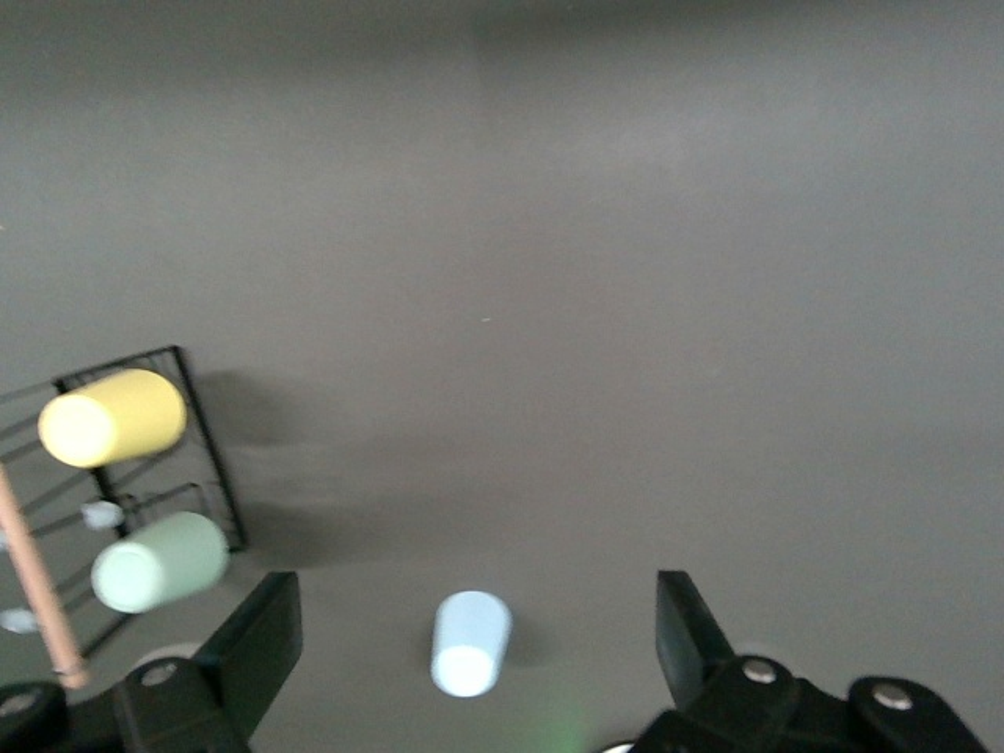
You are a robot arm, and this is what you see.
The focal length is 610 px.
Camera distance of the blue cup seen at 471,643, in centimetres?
57.2 cm.
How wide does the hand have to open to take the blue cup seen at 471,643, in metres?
0.076 m.
